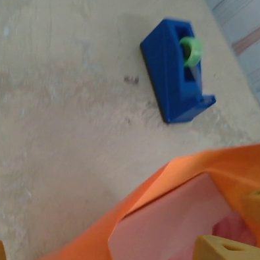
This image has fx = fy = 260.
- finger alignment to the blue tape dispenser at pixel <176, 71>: right by 120 mm, up by 15 mm
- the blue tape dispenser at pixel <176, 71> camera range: 384 mm
